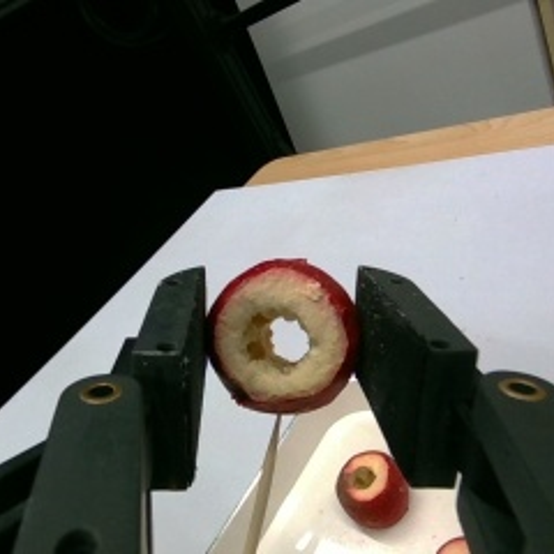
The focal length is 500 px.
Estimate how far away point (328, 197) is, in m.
0.454
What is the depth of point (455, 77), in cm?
134.6
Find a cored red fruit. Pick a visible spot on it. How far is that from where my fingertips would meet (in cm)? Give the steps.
Where the fingertips would meet: pixel (278, 315), depth ≈ 11.2 cm
Cored red fruit: pixel (370, 483), depth ≈ 20.9 cm
Forward = object depth - fingertip depth = 20.9 - 11.2 = 9.7 cm
Right of the fingertips ≈ 4.6 cm
Down from the fingertips ≈ 7.8 cm
Straight-line distance = √(forward² + right² + down²) = √(9.7² + 4.6² + 7.8²) = 13.3 cm
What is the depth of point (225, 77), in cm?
139.1
